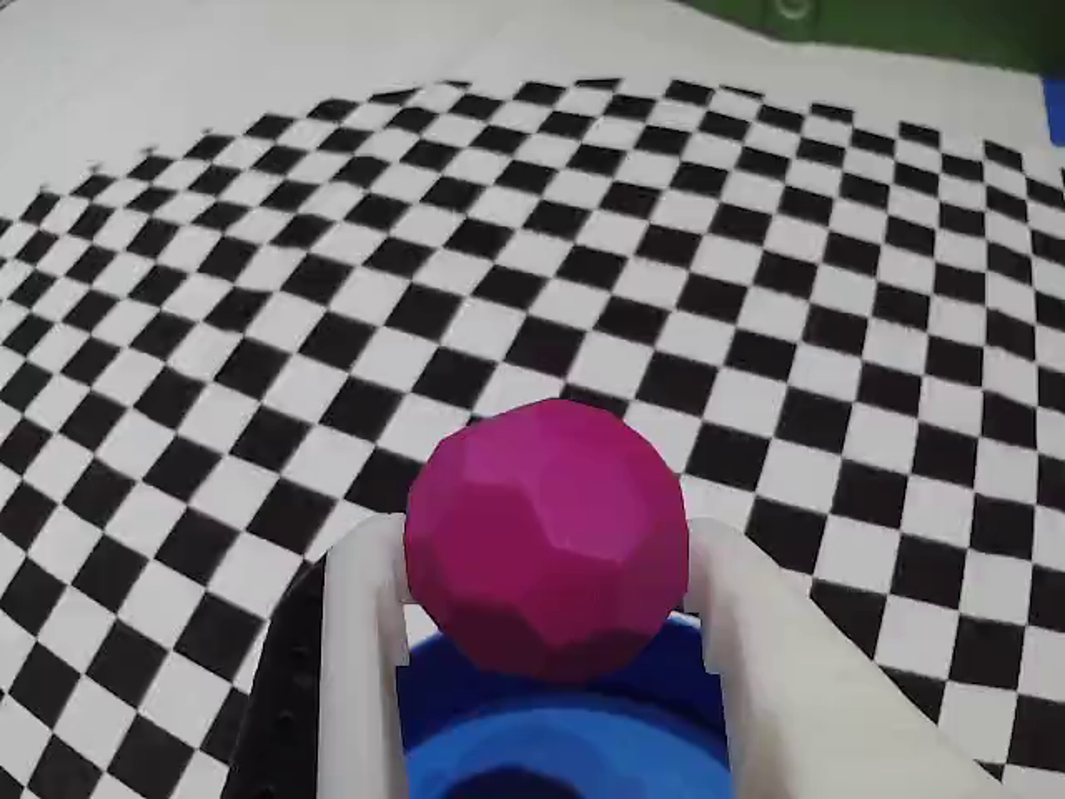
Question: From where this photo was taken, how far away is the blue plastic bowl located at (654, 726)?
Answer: 0.190 m

